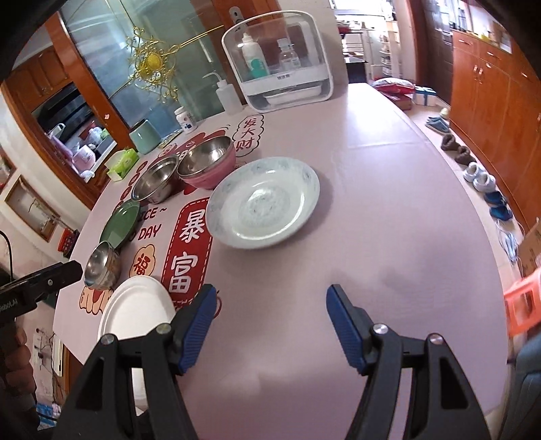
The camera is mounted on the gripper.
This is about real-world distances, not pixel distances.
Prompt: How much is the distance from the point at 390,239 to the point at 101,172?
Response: Roughly 1.94 m.

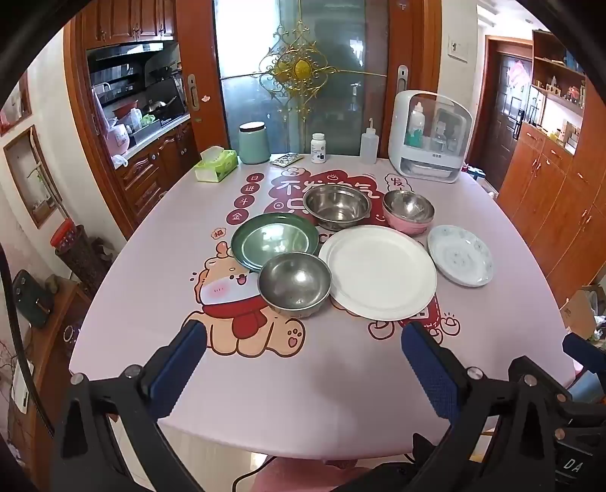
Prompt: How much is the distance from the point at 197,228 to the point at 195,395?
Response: Roughly 0.39 m.

